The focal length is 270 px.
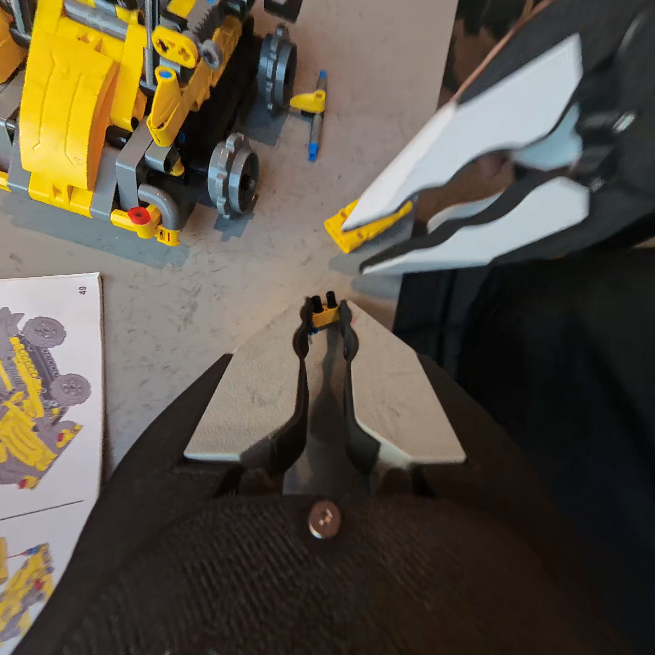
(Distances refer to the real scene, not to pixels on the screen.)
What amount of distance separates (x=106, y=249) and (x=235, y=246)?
0.206 ft

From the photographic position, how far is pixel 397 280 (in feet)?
0.565

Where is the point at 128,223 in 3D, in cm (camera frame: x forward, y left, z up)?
(12.0, 8.7, 4.6)

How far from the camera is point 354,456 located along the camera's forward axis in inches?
2.99

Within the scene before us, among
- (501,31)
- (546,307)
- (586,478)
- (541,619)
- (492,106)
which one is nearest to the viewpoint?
(541,619)

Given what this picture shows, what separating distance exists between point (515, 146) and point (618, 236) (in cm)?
22.3

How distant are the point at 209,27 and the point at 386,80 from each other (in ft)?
0.471

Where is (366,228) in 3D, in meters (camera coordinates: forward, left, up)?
(0.166, -0.023, 0.060)

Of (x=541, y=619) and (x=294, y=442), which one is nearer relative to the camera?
(x=541, y=619)

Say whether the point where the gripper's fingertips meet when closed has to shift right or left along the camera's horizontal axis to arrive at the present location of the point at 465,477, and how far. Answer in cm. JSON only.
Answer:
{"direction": "right", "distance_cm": 3.0}

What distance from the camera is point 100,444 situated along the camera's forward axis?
119 mm

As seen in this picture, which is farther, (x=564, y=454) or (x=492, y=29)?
(x=492, y=29)

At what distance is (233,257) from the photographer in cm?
15.4

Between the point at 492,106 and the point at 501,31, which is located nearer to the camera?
the point at 492,106

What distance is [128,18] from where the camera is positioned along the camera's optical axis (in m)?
0.111

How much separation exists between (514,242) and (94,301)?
0.666ft

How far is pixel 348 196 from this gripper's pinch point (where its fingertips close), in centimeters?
7.7

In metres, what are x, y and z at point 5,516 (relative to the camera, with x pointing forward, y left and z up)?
(0.105, 0.123, -0.072)

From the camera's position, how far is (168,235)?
13.1 centimetres

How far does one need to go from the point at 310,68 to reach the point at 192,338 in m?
0.208

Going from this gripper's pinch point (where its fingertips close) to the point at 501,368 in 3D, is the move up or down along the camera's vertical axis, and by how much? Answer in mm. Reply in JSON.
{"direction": "down", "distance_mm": 48}

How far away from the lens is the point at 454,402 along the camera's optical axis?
3.04 inches

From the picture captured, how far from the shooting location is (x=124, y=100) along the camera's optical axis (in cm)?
11.3

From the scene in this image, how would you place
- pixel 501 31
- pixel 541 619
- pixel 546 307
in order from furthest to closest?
pixel 501 31
pixel 546 307
pixel 541 619

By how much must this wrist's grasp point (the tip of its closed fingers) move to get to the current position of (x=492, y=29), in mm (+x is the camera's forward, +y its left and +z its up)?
(634, -471, 837)

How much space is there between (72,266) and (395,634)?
181 millimetres

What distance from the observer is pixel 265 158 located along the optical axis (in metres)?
0.172
